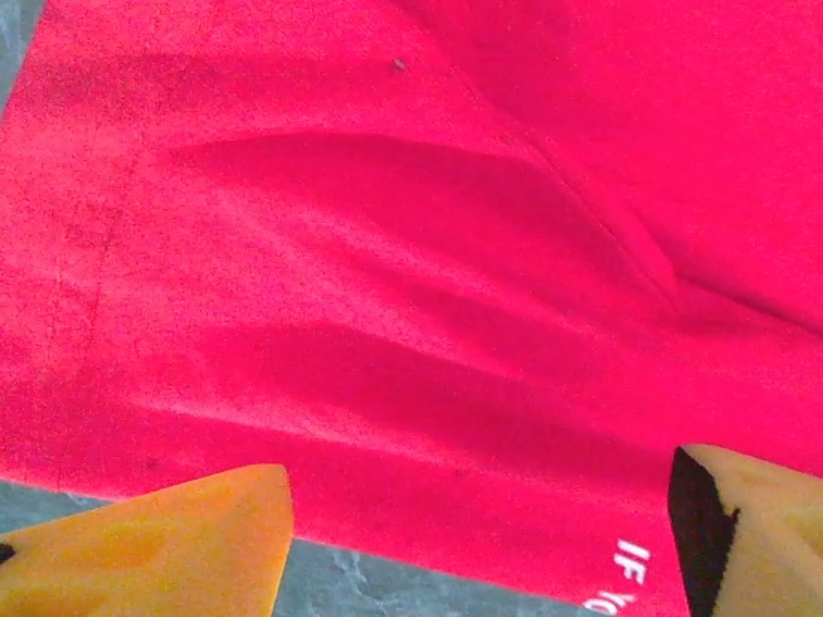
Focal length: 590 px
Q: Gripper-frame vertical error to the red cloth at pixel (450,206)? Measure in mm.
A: Shift 29 mm up.
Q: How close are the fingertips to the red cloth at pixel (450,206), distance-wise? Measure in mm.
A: Looks like 54 mm.
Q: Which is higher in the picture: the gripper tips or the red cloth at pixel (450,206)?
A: In the picture, the red cloth at pixel (450,206) appears higher than the gripper tips.
